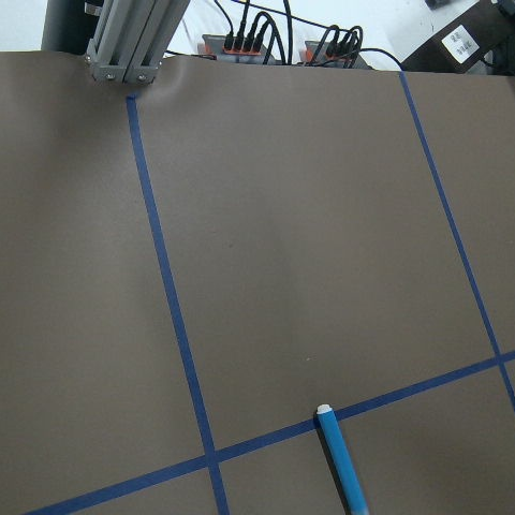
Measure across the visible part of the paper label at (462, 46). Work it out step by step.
Actual span ≈ 5.0 cm
Edges: (450, 32), (469, 55)
Span in pixels = sqrt((469 - 450)^2 + (55 - 32)^2) = 30 px
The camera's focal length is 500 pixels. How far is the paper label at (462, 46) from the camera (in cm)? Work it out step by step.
Distance = focal length * actual span / span in pixels = 500 * 5.0 / 30 = 83.3 cm
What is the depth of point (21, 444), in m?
0.38
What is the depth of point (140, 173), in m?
0.48
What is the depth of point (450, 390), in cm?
55.9
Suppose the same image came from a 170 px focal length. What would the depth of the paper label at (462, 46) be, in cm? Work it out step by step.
Distance = focal length * actual span / span in pixels = 170 * 5.0 / 30 = 28.3 cm
